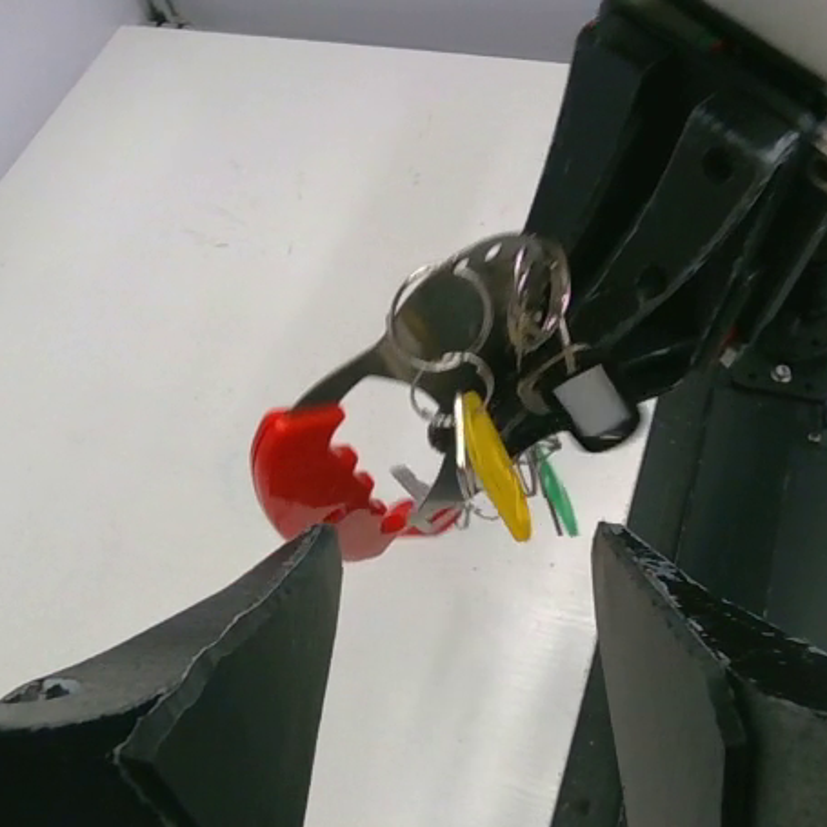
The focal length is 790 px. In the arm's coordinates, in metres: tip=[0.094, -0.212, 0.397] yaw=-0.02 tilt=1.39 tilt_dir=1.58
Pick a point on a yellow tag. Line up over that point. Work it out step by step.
Yellow tag: pixel (482, 440)
Spot straight below the gripper: (555, 777)
Error right in the image ≈ -0.004 m
Error up in the image ≈ 0.048 m
Image right, in the arm's axes = (cos(yaw), sin(yaw)) = (cos(-0.02), sin(-0.02)) = (1.000, -0.020)
Image up, in the arm's axes = (-sin(yaw), cos(yaw)) = (0.020, 1.000)
Move = error right × image right + error up × image up = -0.004 × (1.000, -0.020) + 0.048 × (0.020, 1.000) = (-0.003, 0.048) m
New position = tip + move = (0.094, -0.212) + (-0.003, 0.048) = (0.091, -0.164) m
Length of the move = √((-0.003)² + 0.048²) = 0.048 m
Lined up before moving (within 0.02 m)? 0.048 ≥ 0.02, so no
